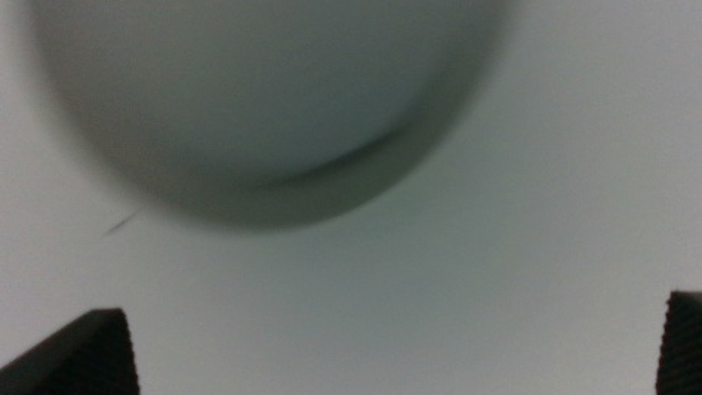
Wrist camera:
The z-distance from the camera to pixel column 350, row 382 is 28.5 cm.
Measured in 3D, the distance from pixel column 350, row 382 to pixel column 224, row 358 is 5.6 cm.
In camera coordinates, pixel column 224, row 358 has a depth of 29.2 cm.
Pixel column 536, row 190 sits 26.0 cm from the camera.
